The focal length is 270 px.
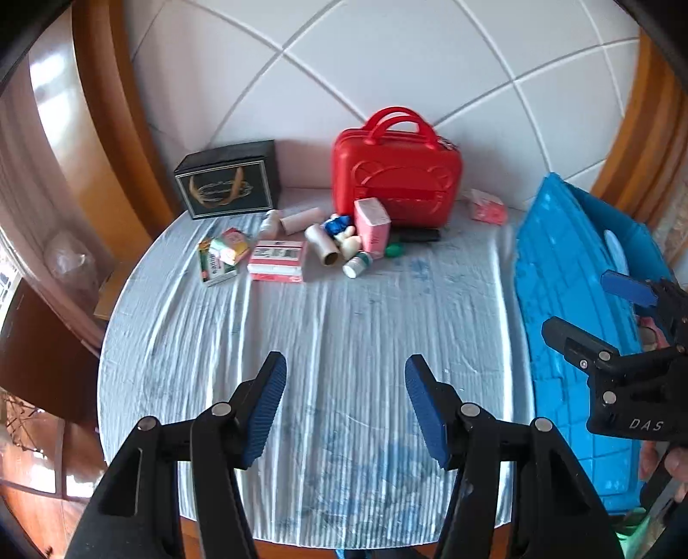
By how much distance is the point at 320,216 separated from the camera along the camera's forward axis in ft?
2.118

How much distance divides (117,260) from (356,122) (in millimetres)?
1033

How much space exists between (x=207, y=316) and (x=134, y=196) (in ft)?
1.712

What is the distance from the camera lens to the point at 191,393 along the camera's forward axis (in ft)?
1.352

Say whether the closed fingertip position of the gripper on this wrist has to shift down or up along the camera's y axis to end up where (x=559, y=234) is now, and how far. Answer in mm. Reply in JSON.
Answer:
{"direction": "up", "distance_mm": 130}

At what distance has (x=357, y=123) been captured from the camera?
23.08 inches

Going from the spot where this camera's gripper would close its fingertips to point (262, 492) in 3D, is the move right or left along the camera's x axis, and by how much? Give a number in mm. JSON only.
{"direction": "left", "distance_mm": 132}

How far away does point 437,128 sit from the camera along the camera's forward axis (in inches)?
22.89

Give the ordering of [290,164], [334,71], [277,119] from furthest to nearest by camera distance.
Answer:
[290,164], [277,119], [334,71]

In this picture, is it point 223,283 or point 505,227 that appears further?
point 505,227

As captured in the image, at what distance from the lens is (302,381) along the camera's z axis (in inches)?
17.40

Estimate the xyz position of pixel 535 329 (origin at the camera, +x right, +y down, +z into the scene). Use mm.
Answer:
(371, 77, 407)

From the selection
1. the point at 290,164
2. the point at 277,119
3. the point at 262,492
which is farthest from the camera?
the point at 290,164

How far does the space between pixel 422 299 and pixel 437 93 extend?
52.9cm

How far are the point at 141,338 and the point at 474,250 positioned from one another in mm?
852

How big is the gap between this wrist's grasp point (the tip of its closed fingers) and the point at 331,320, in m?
0.386

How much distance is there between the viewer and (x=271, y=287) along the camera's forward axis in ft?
1.824

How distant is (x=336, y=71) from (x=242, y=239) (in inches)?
18.27

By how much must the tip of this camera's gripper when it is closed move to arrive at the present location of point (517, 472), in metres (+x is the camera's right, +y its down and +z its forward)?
(0.056, 0.024, -0.076)

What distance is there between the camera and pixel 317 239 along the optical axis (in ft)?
1.929

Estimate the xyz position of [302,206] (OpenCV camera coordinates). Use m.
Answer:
(-0.115, -0.235, 0.713)

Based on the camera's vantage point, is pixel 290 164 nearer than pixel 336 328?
No

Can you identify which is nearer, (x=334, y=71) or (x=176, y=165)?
(x=334, y=71)

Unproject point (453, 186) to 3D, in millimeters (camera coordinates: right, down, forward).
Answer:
(252, -237, 535)

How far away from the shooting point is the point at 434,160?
0.487m

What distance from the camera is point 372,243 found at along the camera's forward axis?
554mm

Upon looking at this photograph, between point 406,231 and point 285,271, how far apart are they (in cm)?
30.9
